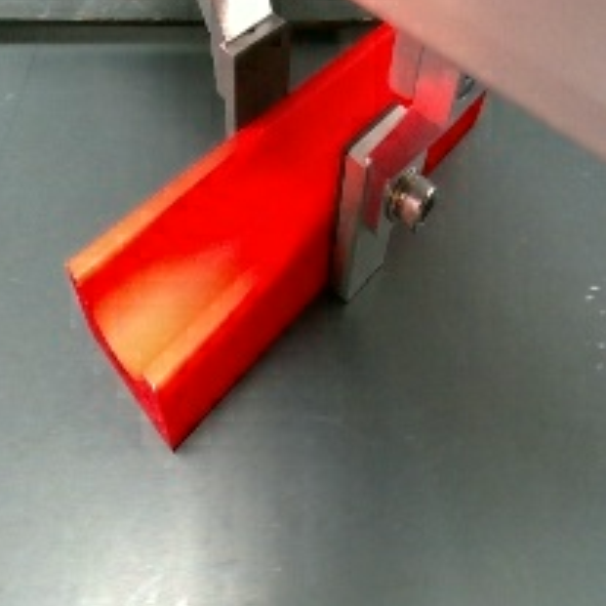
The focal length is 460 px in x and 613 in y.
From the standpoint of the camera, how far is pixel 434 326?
13.7 cm

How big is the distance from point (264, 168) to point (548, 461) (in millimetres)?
93

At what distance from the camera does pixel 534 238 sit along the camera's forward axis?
0.513 ft

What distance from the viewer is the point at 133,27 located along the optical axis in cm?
20.1

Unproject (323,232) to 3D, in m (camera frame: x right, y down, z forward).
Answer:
(0.005, -0.014, 0.123)

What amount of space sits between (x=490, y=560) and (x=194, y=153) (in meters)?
0.132

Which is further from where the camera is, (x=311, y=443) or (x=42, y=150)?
(x=42, y=150)

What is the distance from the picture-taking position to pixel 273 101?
142mm

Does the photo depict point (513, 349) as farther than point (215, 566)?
Yes

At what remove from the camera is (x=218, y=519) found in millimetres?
106

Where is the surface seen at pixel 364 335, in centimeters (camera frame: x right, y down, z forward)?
(1.8, 0.7, 13.4)

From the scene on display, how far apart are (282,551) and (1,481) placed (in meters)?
0.069

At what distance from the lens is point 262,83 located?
136 mm

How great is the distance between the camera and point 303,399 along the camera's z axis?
0.123 m

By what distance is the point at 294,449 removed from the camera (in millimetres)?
116

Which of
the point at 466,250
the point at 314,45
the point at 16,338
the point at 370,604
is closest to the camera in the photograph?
the point at 370,604

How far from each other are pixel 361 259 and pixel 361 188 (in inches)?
0.88

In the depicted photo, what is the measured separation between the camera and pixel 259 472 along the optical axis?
4.42 inches

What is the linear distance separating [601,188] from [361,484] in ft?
0.415

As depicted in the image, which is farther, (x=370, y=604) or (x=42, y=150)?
(x=42, y=150)

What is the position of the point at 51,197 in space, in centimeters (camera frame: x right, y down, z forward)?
(-8.6, -2.7, 15.1)

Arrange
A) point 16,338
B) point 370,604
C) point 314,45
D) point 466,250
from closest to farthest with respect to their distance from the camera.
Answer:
point 370,604, point 16,338, point 466,250, point 314,45

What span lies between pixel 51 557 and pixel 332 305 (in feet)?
0.286
